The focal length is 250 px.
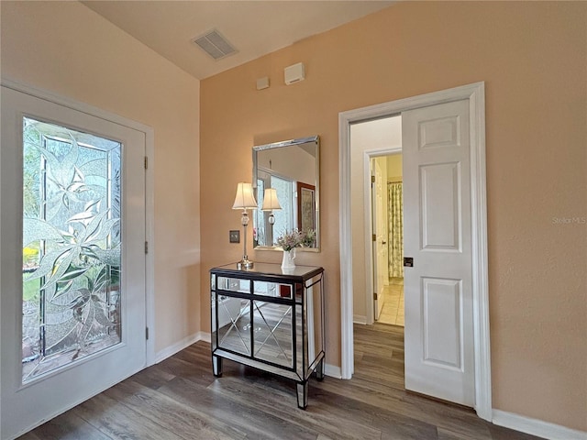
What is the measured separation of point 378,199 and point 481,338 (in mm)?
2342

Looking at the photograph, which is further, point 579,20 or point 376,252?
point 376,252

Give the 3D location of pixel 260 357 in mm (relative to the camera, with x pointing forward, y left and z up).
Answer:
(1903, 259, -1070)

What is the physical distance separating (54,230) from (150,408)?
139 centimetres

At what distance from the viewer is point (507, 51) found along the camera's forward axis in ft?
5.08

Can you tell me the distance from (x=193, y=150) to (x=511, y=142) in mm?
2794

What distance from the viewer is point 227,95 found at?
104 inches

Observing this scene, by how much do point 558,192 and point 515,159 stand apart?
0.29 metres

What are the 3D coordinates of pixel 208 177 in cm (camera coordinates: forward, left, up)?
(276, 95, 48)

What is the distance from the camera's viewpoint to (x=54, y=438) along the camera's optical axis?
148cm

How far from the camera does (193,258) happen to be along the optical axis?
2750mm

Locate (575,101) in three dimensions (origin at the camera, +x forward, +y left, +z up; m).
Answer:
(1.39, -1.60, 0.67)

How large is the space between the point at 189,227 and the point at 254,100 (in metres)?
1.51

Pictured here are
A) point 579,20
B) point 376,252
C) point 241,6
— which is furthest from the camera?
point 376,252

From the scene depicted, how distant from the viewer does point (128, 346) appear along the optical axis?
2107mm

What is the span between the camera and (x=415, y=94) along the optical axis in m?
1.81

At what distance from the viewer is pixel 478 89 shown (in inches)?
63.3

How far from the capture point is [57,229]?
1.69 metres

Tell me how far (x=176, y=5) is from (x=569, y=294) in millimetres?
3242

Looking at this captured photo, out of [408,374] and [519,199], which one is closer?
[519,199]

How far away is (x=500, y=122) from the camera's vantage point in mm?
1566

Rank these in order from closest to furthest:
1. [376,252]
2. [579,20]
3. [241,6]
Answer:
[579,20], [241,6], [376,252]
